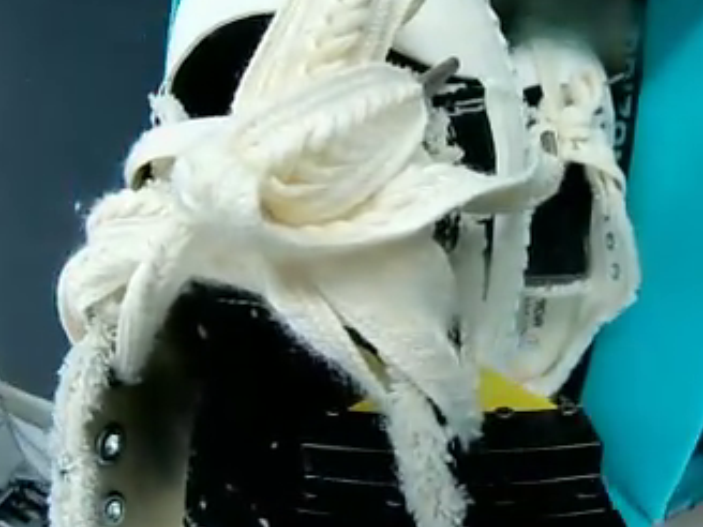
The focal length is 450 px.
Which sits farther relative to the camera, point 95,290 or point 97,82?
point 97,82

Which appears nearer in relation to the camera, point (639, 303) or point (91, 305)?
point (91, 305)

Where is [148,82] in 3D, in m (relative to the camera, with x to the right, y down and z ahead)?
(-0.164, -0.130, 0.306)

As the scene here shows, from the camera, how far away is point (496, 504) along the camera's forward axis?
0.069 m

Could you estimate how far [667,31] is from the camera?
0.699 feet

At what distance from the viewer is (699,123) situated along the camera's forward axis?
0.196 meters

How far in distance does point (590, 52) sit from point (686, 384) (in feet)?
0.721

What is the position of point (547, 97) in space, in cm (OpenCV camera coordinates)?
(11.1, -9.6, 23.0)

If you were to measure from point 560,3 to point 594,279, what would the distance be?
0.644 ft

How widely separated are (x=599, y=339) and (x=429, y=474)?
0.971ft

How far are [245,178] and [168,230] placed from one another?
0.018 metres

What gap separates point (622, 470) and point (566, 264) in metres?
0.181

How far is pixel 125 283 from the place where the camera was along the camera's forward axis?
75mm

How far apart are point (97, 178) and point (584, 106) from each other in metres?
0.365

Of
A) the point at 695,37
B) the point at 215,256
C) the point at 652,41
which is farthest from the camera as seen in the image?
the point at 652,41

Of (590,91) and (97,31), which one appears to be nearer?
(590,91)

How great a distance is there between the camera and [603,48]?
259 millimetres

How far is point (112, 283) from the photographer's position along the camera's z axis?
75 mm

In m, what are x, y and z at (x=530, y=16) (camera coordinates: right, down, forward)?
(0.119, -0.172, 0.262)

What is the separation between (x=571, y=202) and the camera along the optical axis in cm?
24.5

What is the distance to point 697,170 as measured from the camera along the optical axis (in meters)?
0.202

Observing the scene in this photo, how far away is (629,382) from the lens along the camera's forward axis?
27.3 cm

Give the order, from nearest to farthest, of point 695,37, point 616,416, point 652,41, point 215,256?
point 215,256
point 695,37
point 652,41
point 616,416
